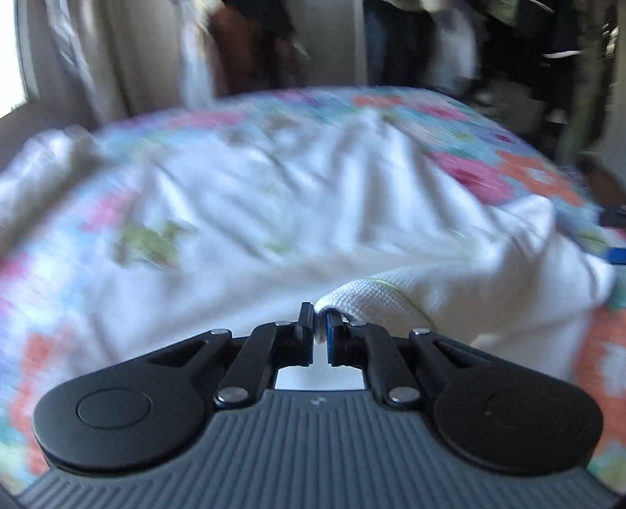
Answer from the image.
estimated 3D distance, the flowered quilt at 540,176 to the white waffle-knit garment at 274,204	45 centimetres.
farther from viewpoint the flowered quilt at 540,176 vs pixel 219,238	The flowered quilt at 540,176.
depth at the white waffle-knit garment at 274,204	36 centimetres.
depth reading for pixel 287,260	29 centimetres.
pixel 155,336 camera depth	22 centimetres.
